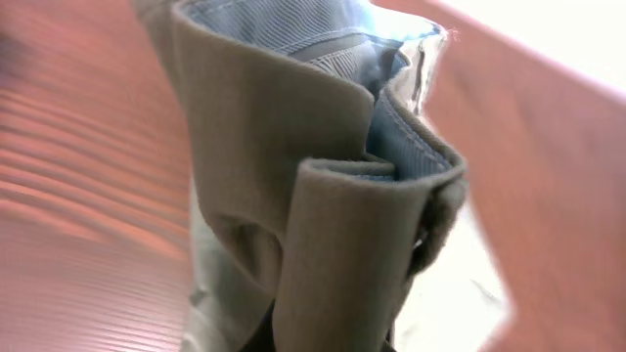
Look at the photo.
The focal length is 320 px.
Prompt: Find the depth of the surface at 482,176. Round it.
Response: Roughly 33 centimeters from the viewpoint.

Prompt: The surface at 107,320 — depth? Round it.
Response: Estimated at 20 centimeters.

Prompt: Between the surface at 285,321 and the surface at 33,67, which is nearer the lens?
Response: The surface at 285,321 is closer to the camera.

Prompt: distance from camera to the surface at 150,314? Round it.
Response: 21 centimeters.

